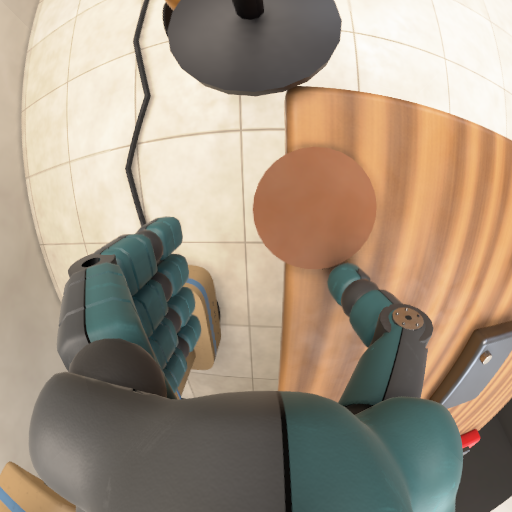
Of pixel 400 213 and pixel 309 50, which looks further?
pixel 400 213

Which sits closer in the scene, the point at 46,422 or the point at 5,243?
the point at 46,422

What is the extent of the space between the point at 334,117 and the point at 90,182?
1.190m

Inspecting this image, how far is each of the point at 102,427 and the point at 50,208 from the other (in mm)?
1549

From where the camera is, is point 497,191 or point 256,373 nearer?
point 497,191

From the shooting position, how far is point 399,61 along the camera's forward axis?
0.590m

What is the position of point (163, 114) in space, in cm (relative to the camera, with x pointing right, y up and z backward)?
(-37.0, 56.7, -77.9)

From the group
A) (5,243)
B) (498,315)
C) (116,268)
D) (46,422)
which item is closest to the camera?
(46,422)

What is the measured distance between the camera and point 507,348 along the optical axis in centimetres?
17.3

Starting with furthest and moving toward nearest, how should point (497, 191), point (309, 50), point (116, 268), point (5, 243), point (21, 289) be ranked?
point (21, 289) → point (5, 243) → point (497, 191) → point (309, 50) → point (116, 268)

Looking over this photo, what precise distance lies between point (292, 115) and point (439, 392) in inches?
15.60

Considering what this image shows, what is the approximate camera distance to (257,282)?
1049mm

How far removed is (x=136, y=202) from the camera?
0.916 metres

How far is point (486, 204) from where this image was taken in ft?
0.460

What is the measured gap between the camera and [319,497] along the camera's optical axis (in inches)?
0.59

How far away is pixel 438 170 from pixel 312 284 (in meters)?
0.142

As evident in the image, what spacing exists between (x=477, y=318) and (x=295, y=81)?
31.5 centimetres

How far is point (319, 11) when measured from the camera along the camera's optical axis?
0.293 ft

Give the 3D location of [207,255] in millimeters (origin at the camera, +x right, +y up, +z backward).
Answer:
(-212, 2, -1017)

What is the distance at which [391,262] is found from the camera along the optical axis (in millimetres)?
174

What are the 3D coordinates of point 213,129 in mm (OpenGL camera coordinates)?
(-161, 479, -798)

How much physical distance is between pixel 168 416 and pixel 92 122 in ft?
4.102

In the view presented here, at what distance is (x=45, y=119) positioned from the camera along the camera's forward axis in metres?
0.773
